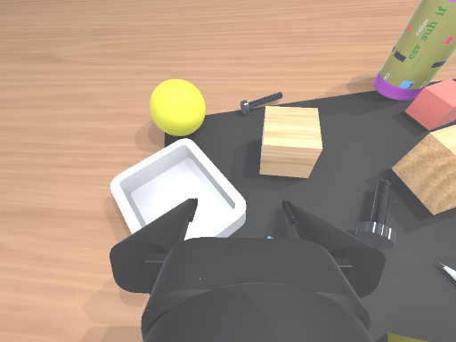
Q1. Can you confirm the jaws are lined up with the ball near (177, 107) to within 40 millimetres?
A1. nope

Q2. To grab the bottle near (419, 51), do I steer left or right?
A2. right

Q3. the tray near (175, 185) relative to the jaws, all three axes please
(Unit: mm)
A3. 60 to the left; 4 up; 26 forward

